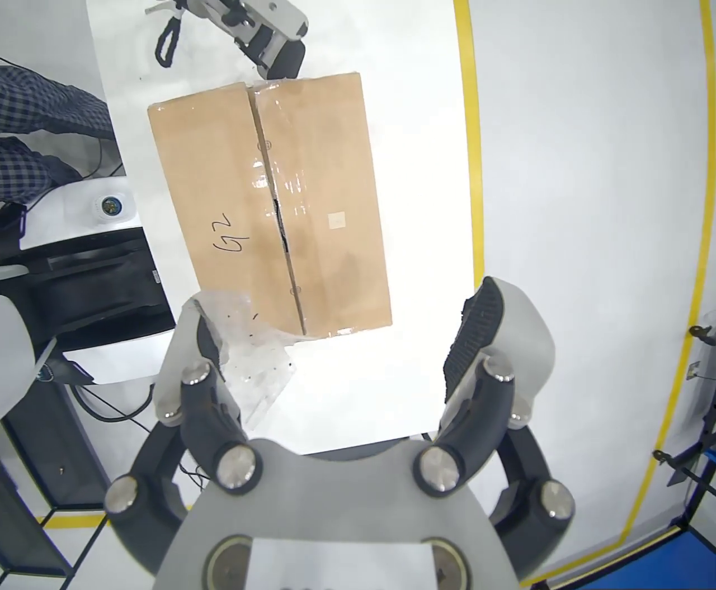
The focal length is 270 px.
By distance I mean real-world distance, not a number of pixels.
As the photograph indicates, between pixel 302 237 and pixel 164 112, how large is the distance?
203 millimetres

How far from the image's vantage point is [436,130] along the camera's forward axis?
1.479 feet

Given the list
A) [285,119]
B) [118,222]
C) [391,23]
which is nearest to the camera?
[285,119]

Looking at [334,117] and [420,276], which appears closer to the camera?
[334,117]

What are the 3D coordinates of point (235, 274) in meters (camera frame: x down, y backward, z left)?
(-0.015, -0.339, 0.142)

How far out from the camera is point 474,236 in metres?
1.166

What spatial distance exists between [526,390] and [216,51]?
572 millimetres

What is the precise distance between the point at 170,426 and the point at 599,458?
250.5 cm

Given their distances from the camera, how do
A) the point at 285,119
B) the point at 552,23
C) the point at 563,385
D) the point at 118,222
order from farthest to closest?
the point at 563,385, the point at 552,23, the point at 118,222, the point at 285,119

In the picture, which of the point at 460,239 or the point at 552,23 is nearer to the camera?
the point at 460,239

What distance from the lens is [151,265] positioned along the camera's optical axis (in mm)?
801

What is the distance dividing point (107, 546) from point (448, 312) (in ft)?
7.681

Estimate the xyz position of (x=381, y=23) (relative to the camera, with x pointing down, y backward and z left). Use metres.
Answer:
(-0.425, -0.402, -0.057)

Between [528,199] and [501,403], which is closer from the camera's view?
[501,403]

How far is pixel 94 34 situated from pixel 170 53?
0.909 feet

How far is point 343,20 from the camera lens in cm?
39.7

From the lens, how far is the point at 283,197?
32.0 centimetres

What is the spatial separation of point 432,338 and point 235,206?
0.439 metres

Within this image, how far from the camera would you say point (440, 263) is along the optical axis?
0.512 metres

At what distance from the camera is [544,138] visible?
1.106 m

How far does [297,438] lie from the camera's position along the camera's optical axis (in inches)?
23.32

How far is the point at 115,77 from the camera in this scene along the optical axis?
39.1 cm

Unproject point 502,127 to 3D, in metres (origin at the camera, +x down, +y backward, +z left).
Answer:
(-0.675, -1.080, -0.665)
